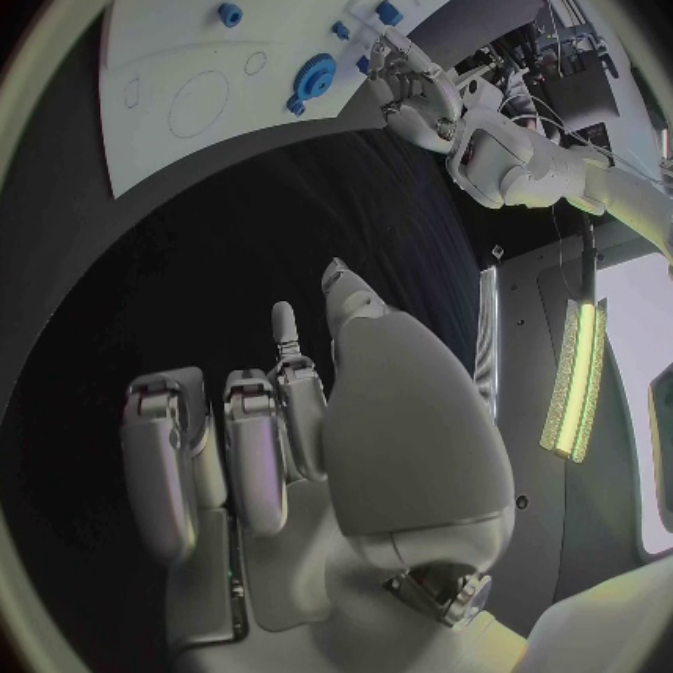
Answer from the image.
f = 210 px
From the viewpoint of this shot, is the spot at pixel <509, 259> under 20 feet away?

Yep.

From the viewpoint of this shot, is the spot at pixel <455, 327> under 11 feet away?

Yep.

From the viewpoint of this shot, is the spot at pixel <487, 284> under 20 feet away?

Yep.

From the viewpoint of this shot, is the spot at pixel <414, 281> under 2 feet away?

Nope.

